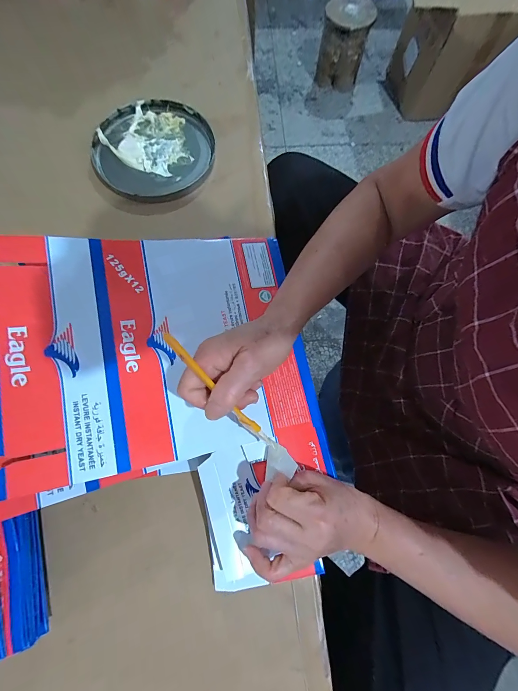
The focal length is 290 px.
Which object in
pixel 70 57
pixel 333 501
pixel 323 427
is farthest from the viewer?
pixel 70 57

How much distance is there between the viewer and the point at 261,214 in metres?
0.424

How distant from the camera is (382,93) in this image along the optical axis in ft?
5.530

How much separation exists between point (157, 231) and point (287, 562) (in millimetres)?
413

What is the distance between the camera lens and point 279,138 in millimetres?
1559

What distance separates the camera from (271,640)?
245 mm

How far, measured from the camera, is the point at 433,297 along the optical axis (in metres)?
0.389

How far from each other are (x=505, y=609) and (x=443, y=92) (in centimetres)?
190.2

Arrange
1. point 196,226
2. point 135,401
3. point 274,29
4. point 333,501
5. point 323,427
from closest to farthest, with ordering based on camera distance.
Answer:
point 333,501 < point 135,401 < point 323,427 < point 196,226 < point 274,29

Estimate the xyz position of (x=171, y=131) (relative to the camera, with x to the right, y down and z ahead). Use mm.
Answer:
(-129, -302, 450)

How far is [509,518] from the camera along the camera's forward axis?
1.009 feet

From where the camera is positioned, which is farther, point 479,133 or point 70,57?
point 70,57

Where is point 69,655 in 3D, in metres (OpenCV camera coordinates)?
(-0.173, 0.284, 0.229)

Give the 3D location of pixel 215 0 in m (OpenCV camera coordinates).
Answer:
(-0.096, -0.705, 0.681)

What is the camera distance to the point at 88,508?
0.890ft

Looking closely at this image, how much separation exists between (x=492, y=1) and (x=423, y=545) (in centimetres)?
220.1

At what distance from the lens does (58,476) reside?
227 millimetres

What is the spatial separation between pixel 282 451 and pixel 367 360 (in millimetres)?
234

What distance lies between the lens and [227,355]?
0.226m

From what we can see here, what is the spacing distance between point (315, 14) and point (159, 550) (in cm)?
253.5

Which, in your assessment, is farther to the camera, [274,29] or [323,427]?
[274,29]

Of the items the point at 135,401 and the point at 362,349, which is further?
the point at 362,349

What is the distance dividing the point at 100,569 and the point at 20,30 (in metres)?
0.901
